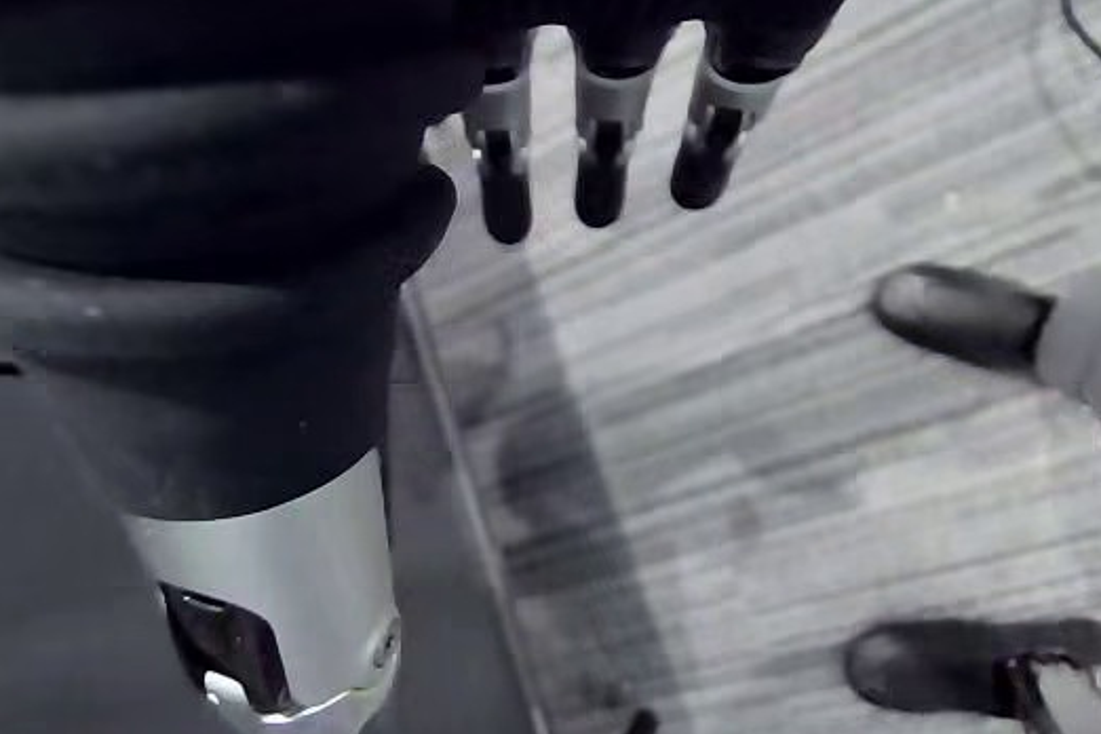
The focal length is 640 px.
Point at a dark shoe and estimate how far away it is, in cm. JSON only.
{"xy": [969, 315], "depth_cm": 47.6}
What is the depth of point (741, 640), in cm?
55.1
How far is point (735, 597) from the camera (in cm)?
55.5
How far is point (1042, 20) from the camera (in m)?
0.50
